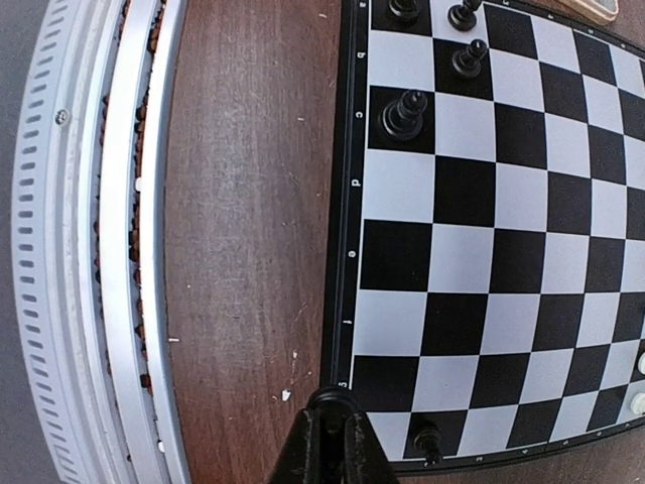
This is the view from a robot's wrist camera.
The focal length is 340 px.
Q: please estimate depth for pixel <568, 150>
Give it in m. No need to be exact.
A: 0.15 metres
Q: Does pixel <151, 362> or pixel <444, 188> sit farther from the camera?
A: pixel <151, 362>
Q: In this image, is pixel <335, 178> over 0.08 metres away from the camera? Yes or no?
A: yes
Q: pixel <310, 31> further than 0.2 metres from cam
Yes or no?
A: no
